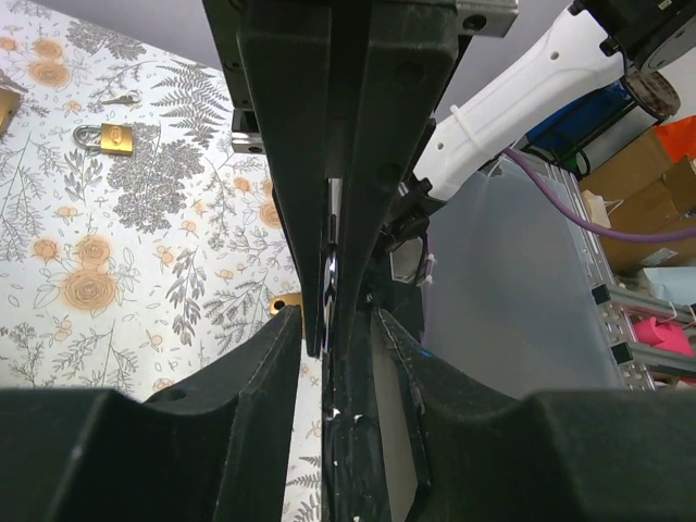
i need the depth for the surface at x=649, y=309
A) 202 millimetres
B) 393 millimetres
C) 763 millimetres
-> C
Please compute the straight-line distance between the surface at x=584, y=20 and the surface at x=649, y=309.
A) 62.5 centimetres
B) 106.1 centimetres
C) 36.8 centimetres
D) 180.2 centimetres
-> A
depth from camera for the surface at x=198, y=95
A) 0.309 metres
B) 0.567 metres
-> B
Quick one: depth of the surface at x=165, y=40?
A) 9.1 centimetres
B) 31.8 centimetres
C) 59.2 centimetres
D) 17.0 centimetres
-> C
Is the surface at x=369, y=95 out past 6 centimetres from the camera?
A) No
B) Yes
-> B
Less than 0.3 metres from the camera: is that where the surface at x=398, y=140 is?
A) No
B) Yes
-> B
